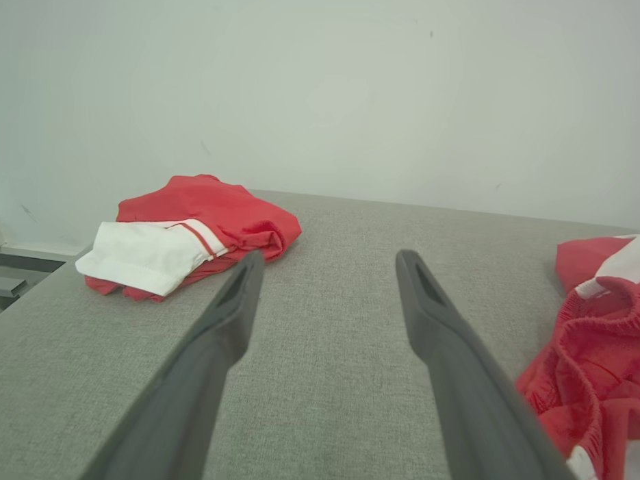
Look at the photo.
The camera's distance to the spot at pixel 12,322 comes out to 27.2cm.
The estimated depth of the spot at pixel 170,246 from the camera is 28.4cm.
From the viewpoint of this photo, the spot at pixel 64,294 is 30.1cm away.
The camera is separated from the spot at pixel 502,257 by 36.3cm.
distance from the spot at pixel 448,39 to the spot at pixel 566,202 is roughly 40.0cm
